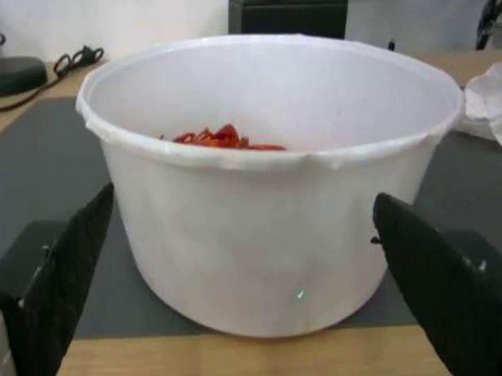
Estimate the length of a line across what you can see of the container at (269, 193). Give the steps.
Actual size ~ 21.6 cm
Opposite edges: (269, 36), (269, 336)
Apparent size = 336 - 36 = 300 px
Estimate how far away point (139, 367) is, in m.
0.188
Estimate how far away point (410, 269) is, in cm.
10.4
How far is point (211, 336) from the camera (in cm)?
20.2
